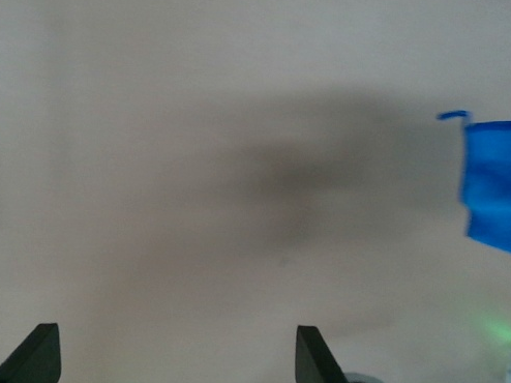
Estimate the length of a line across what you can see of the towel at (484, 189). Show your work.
Actual size ≈ 13.8 cm
Edge pixels: (484, 122), (484, 243)
Size in pixels = 243 - 122 = 121 px
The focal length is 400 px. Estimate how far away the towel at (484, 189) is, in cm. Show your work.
Distance from the camera = focal length * actual size / size in pixels = 400 * 13.8 / 121 = 45.6 cm
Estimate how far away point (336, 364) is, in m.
0.121
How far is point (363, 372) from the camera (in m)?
0.782
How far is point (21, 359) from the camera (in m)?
0.125
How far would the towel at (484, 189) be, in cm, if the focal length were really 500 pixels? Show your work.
Distance from the camera = focal length * actual size / size in pixels = 500 * 13.8 / 121 = 57.0 cm
